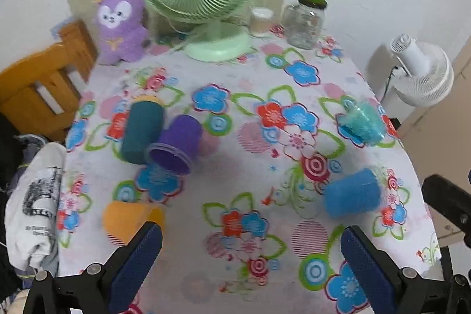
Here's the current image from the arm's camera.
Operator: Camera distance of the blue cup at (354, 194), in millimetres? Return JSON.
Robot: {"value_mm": 278}
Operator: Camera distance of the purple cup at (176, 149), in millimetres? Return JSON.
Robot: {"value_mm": 277}
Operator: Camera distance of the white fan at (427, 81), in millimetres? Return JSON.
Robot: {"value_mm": 548}
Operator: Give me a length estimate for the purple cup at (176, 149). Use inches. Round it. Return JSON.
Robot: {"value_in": 4}
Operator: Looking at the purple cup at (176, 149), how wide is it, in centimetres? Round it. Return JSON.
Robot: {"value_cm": 6}
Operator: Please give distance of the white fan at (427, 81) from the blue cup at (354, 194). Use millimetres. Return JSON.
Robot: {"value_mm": 655}
